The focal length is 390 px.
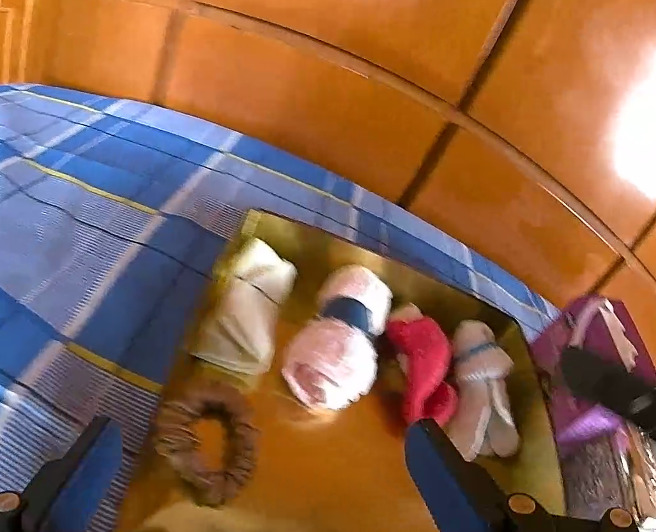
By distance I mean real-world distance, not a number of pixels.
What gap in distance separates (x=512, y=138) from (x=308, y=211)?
0.310 m

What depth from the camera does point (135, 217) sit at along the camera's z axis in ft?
1.036

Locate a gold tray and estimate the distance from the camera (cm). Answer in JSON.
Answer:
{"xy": [367, 510], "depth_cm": 21.4}

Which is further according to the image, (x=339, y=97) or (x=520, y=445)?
(x=339, y=97)

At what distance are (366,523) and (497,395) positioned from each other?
0.153 meters

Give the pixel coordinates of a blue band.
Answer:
[348,314]

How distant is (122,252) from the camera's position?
279 millimetres

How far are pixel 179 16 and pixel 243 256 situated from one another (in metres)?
0.393

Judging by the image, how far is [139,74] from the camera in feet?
1.598

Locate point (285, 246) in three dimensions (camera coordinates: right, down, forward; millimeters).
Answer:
(-35, -16, 324)

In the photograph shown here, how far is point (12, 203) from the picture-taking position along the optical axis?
0.255 meters

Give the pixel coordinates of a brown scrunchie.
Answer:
[210,451]

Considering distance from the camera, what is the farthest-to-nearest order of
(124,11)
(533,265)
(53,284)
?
(533,265) → (124,11) → (53,284)

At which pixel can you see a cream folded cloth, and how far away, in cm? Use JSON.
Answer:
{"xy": [243, 305], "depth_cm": 24.2}

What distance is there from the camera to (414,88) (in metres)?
0.471

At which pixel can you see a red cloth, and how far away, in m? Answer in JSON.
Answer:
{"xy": [423, 369], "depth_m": 0.281}

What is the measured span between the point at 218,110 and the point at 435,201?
33.7 centimetres

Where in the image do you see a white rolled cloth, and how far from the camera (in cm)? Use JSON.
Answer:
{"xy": [483, 388], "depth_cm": 29.8}

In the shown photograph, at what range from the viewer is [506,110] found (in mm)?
462

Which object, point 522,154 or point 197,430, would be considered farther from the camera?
point 522,154

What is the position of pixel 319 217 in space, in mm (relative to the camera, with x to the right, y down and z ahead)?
(-8, -53, 433)

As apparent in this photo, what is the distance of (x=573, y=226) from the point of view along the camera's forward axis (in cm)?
53.7

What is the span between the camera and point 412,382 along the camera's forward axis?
27.6 centimetres
